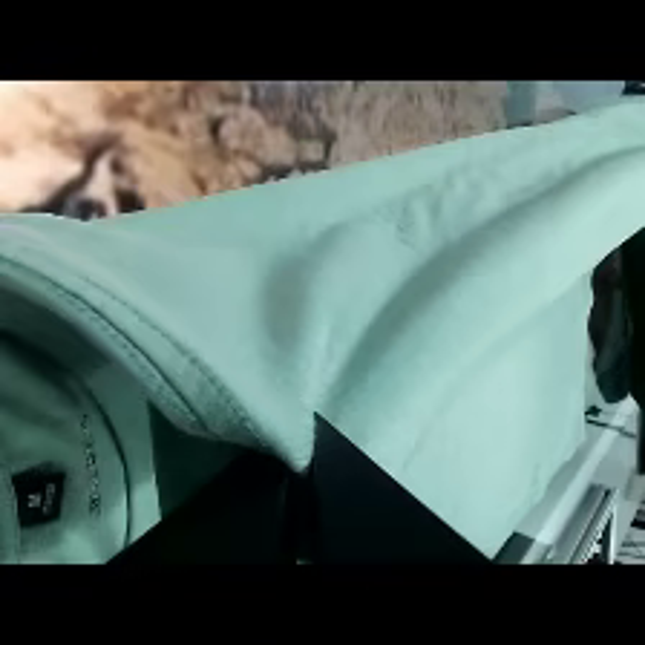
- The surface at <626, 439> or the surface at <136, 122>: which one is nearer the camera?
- Should be the surface at <136, 122>.
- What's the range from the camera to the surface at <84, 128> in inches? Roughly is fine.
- Around 11 inches.
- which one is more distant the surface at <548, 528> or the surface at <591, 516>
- The surface at <591, 516> is farther.
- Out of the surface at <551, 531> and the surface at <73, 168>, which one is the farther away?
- That would be the surface at <551, 531>.
